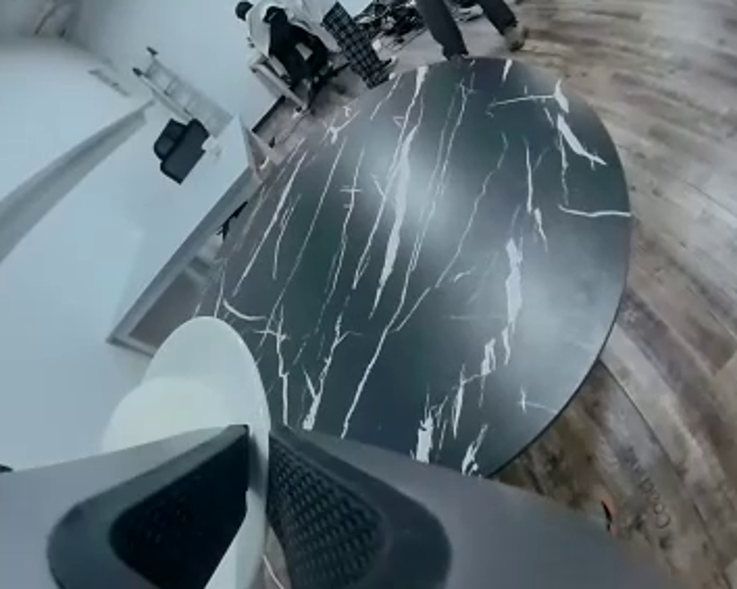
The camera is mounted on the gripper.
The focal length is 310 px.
- Work out how far the spot at (x=202, y=259) is from the camera's viewpoint. Give it in metres.
- 2.03 metres
- Note to self: check how much farther the spot at (x=117, y=78) is from the camera than the spot at (x=282, y=277). Give it in metres.
- 2.01 metres
- Who's closer to the camera, the spot at (x=454, y=44) or the spot at (x=148, y=1)?
- the spot at (x=454, y=44)
- how far away is the spot at (x=82, y=232) from the camera in this shot
Give it in metres.
- 1.21 metres
